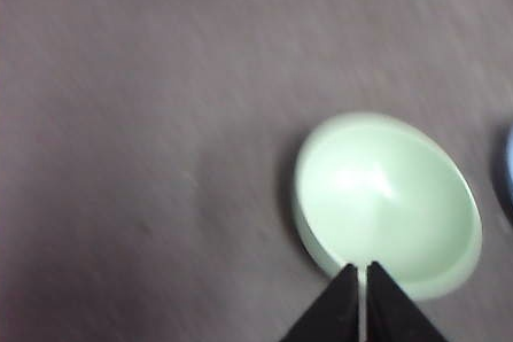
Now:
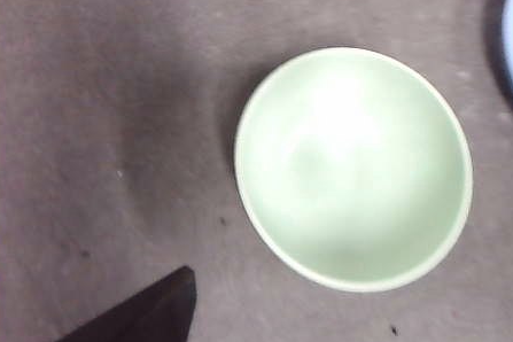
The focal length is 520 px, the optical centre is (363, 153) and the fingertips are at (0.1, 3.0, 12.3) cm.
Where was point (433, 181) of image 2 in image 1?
[445, 237]
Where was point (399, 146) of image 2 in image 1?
[420, 210]
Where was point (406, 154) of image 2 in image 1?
[425, 217]
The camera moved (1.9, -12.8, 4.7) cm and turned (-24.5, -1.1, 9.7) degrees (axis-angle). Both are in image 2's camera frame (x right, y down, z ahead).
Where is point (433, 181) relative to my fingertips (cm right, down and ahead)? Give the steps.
Match in image 1: (445, 237)
Lens distortion: small
Corrected for the turn = (445, 237) rotated by (24.5, 1.1, -9.7) degrees = (452, -5)
Shift in y = -5 − 181 = -186 px
Pixels from centre = -5 − 153 = -158 px
Depth = (focal length × move down − pixels from centre × move ahead) ÷ shift = (520 × (-12.8) − (-158) × 4.7) ÷ (-186) = (-6656 − (-742.6)) ÷ (-186) = -5913.4 ÷ (-186) = 31.8 cm
Right of the camera = (x − centre x) × depth ÷ focal length = (433 − 363) × 31.8 ÷ 520 = 4.3 cm
Down from the camera = (y − centre y) × depth ÷ focal length = (181 − 153) × 31.8 ÷ 520 = 1.7 cm
From the fingertips = (right, down, depth) − fingertips = (4.3, 1.7, 31.8) − (0.1, 3.0, 12.3) = (4.2, -1.3, 19.5) cm
Between the fingers? no
